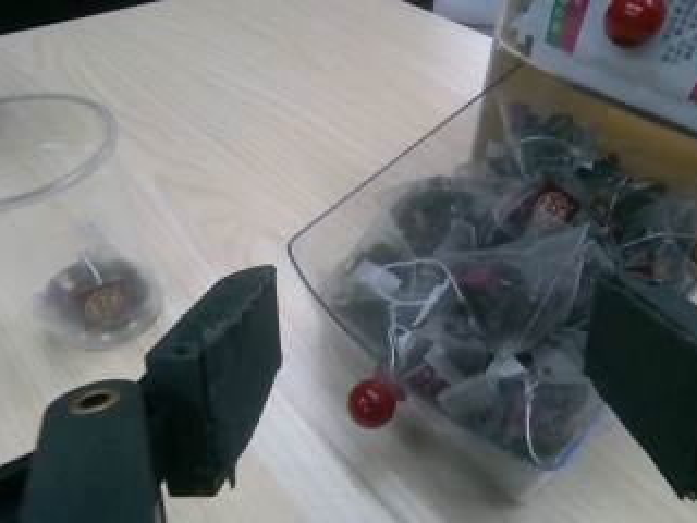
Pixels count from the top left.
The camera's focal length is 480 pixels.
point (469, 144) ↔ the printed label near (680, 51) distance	10 centimetres
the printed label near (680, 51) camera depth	14 centimetres
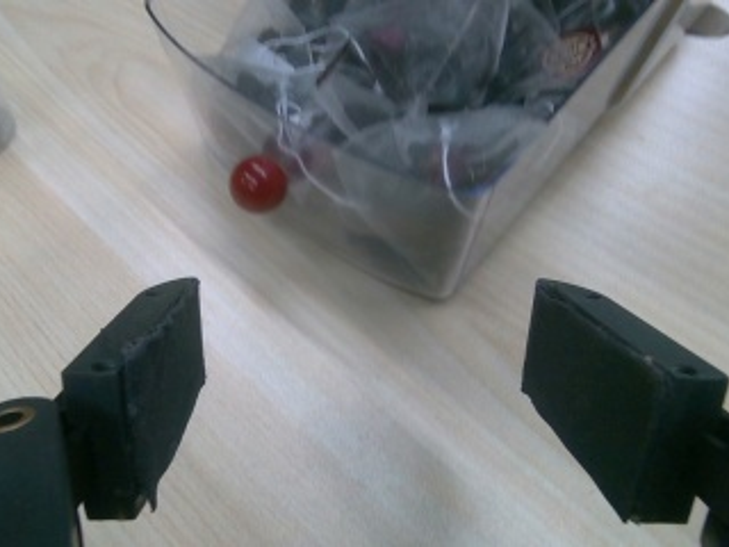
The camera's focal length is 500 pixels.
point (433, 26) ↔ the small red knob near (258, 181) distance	7 centimetres
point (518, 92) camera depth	15 centimetres
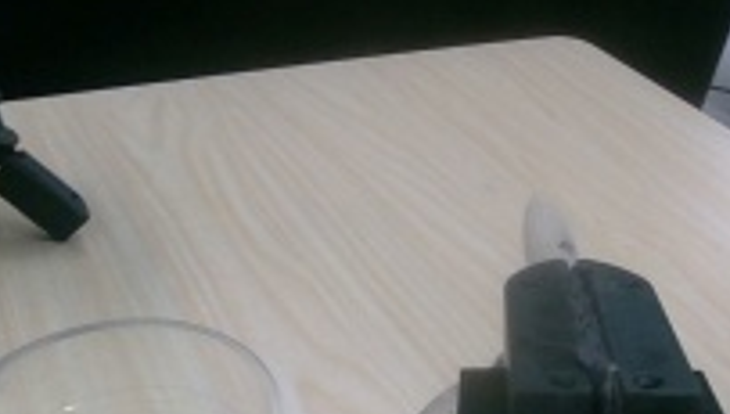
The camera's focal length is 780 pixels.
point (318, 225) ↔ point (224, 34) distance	56 centimetres
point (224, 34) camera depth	91 centimetres
